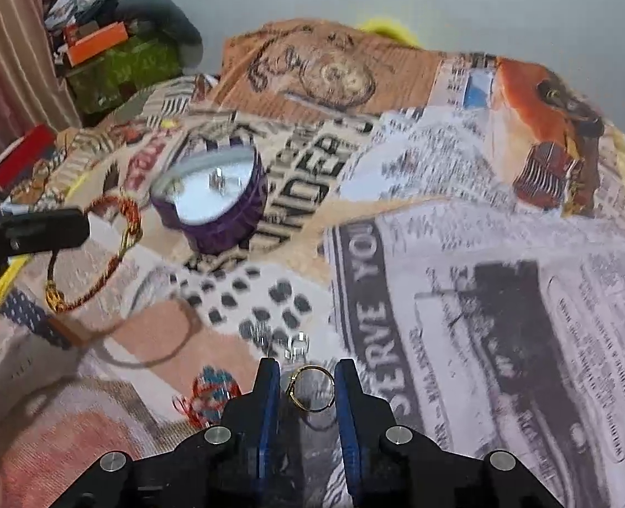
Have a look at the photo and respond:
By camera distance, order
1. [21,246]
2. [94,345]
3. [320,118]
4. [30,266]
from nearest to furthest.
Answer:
1. [21,246]
2. [94,345]
3. [30,266]
4. [320,118]

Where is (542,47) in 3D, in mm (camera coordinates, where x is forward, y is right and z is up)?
(889, 864, 803)

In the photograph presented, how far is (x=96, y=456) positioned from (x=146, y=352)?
60 mm

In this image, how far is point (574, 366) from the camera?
156 millimetres

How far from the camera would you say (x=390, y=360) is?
0.15 m

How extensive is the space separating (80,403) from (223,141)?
30.4cm

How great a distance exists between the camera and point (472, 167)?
0.900 ft

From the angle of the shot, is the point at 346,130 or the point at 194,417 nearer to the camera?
the point at 194,417

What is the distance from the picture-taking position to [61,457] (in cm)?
10.3

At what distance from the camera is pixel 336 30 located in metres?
0.58

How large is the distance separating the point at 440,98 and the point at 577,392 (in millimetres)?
546

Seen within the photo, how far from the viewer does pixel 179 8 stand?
128.9 centimetres

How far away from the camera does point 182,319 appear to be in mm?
170

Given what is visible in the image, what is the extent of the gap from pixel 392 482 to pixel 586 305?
8.55 inches

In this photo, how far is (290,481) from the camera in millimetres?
109

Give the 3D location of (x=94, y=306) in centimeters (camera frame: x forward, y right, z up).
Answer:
(21.7, -16.4, -3.6)

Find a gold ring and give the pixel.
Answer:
[313, 388]

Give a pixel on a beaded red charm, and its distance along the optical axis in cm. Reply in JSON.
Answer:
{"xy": [209, 397], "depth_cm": 13.7}

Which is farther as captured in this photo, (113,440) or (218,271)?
(218,271)
